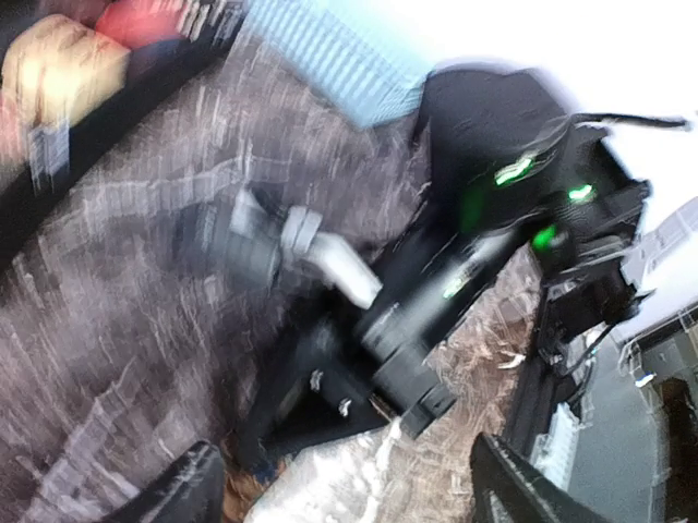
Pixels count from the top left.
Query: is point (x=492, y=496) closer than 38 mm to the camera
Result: no
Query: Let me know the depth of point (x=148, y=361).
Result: Around 181 mm.
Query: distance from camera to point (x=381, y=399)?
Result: Point (x=381, y=399) sits about 167 mm away.
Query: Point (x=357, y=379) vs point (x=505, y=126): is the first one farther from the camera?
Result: yes
